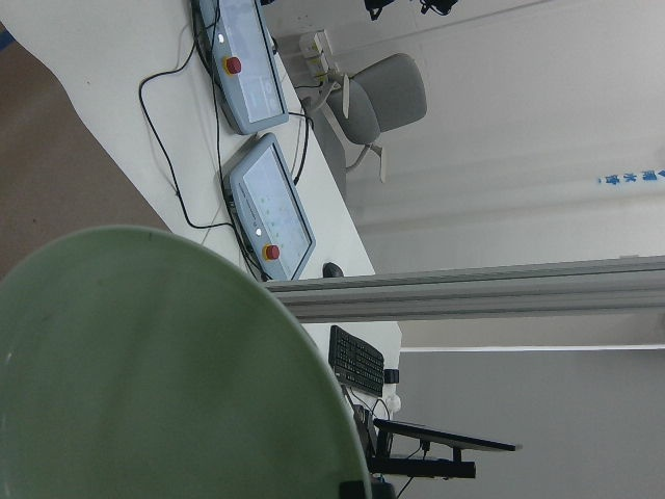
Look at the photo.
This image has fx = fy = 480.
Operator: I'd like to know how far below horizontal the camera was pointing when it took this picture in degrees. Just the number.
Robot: 23
